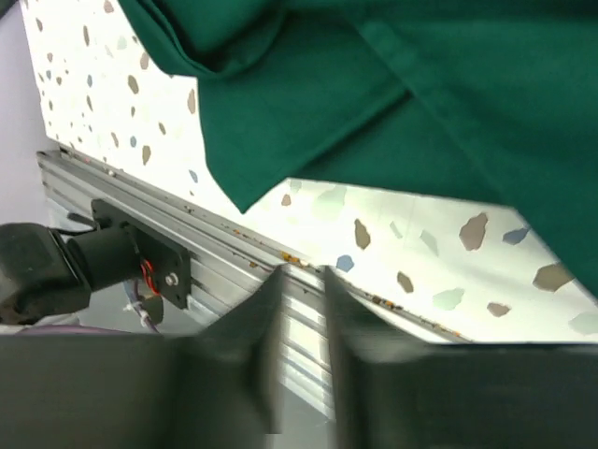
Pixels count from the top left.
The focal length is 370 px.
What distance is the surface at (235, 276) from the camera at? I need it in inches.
It's roughly 12.8 inches from the lens.
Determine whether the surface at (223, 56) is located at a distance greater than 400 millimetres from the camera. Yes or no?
no
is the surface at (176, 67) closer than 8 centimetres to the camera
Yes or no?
no
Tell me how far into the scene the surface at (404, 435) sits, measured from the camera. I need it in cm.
Estimated at 3.5 centimetres.
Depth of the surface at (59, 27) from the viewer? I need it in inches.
Maybe 16.5 inches.
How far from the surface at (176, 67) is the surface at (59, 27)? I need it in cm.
My estimate is 36.4 centimetres.
